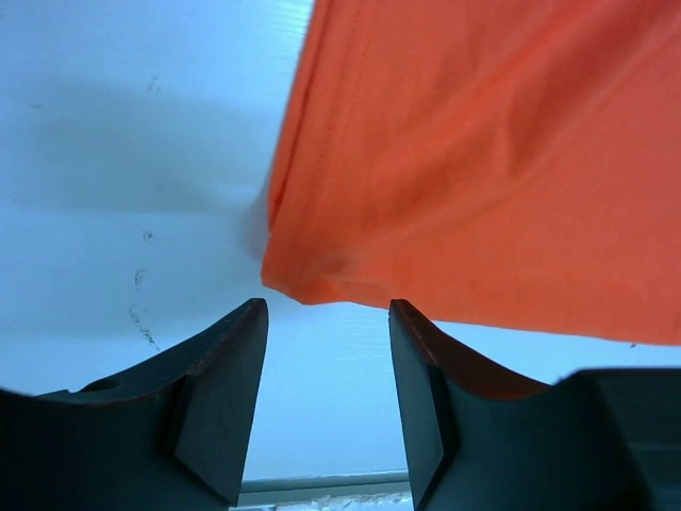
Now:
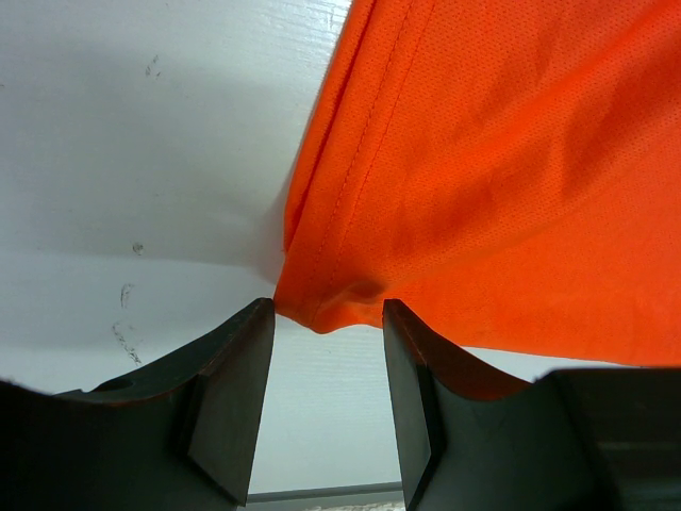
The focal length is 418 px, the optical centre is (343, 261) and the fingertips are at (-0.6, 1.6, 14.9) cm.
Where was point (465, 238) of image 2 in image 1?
[426, 214]
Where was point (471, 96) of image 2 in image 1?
[418, 91]
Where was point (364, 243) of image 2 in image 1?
[337, 222]
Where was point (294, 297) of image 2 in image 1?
[278, 271]
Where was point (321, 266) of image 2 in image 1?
[300, 243]
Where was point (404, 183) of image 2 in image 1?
[368, 168]
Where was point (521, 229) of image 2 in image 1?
[477, 203]
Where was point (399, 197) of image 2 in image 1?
[365, 181]
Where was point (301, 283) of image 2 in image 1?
[283, 259]
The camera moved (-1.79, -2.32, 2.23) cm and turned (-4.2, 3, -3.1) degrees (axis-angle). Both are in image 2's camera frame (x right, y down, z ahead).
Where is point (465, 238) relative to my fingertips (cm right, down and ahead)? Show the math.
Match in image 1: (426, 214)
Lens distortion: small
Corrected for the turn = (426, 214) rotated by (4.2, -3, 3.1) degrees = (407, 187)
Parallax in x = 407 - 465 = -58 px
Pixels from centre = 407 - 343 = 64 px
Depth = (focal length * move right - pixels from centre * move ahead) / parallax = (418 * (-1.79) - 64 * 2.23) / (-58) = (-748.22 - 142.72) / (-58) = -890.94 / (-58) = 15.4 cm
Right of the camera = (x - centre x) * depth / focal length = (465 - 343) * 15.4 / 418 = 4.5 cm
Down from the camera = (y - centre y) * depth / focal length = (238 - 261) * 15.4 / 418 = -0.8 cm
Offset = (right, down, depth) - fingertips = (4.5, -0.8, 15.4) - (-0.6, 1.6, 14.9) = (5.1, -2.4, 0.5) cm
Would the fingertips close on that exact spot? no
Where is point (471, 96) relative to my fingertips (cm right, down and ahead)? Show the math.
Match in image 1: (418, 91)
Lens distortion: small
Corrected for the turn = (418, 91) rotated by (4.2, -3, 3.1) degrees = (408, 60)
Parallax in x = 408 - 471 = -63 px
Pixels from centre = 408 - 343 = 65 px
Depth = (focal length * move right - pixels from centre * move ahead) / parallax = (418 * (-1.79) - 65 * 2.23) / (-63) = (-748.22 - 144.95) / (-63) = -893.17 / (-63) = 14.2 cm
Right of the camera = (x - centre x) * depth / focal length = (471 - 343) * 14.2 / 418 = 4.3 cm
Down from the camera = (y - centre y) * depth / focal length = (96 - 261) * 14.2 / 418 = -5.6 cm
Offset = (right, down, depth) - fingertips = (4.3, -5.6, 14.2) - (-0.6, 1.6, 14.9) = (4.9, -7.2, -0.7) cm
Would the fingertips close on that exact spot? no
